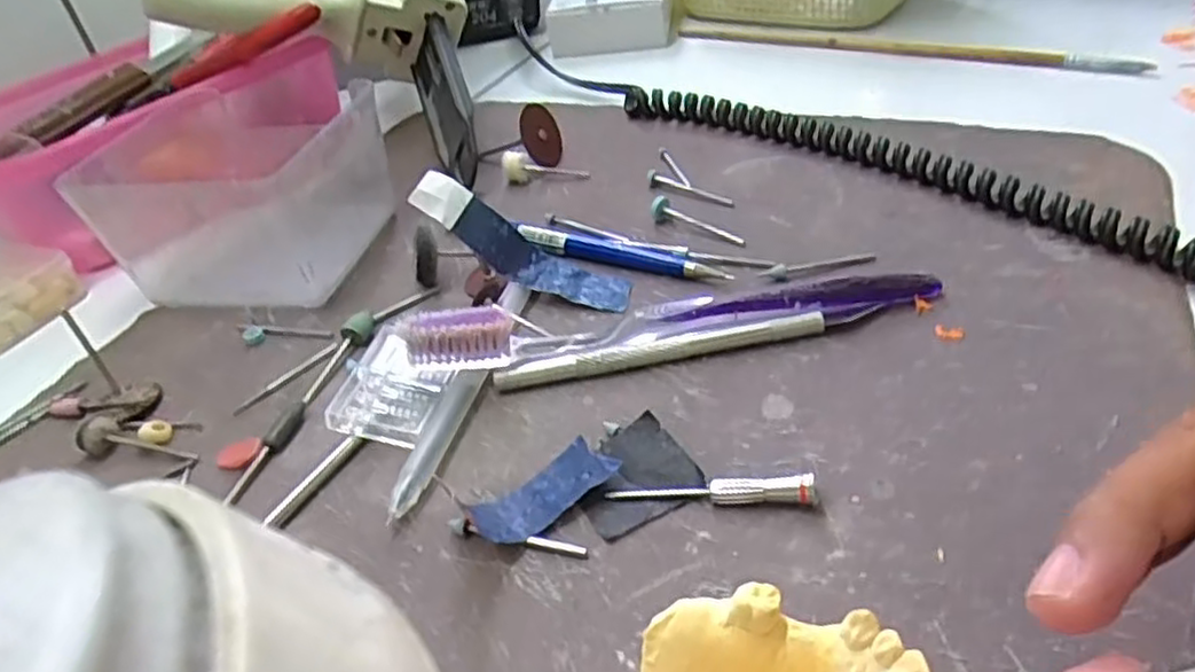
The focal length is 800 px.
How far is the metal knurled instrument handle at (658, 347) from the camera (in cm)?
27.7
